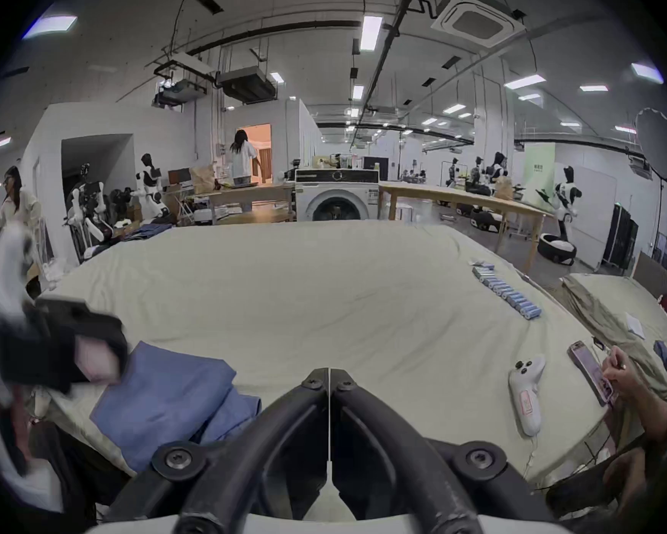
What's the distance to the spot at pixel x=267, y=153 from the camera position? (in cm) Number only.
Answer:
582.8
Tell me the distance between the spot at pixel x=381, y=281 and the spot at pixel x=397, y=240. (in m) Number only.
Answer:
0.351
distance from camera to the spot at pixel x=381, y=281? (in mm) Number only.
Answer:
516
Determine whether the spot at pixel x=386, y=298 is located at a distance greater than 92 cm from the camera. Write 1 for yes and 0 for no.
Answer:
0
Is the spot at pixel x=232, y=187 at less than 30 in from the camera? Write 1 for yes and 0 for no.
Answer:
0
